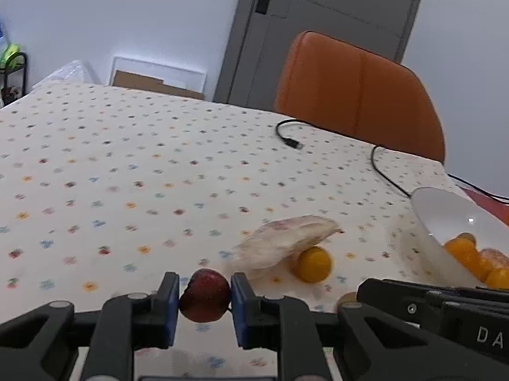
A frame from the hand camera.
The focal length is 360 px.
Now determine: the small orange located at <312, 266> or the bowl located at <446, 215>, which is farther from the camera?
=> The bowl.
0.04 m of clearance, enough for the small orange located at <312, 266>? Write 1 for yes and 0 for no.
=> 1
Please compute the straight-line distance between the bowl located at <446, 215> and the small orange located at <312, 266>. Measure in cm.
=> 23.3 cm.
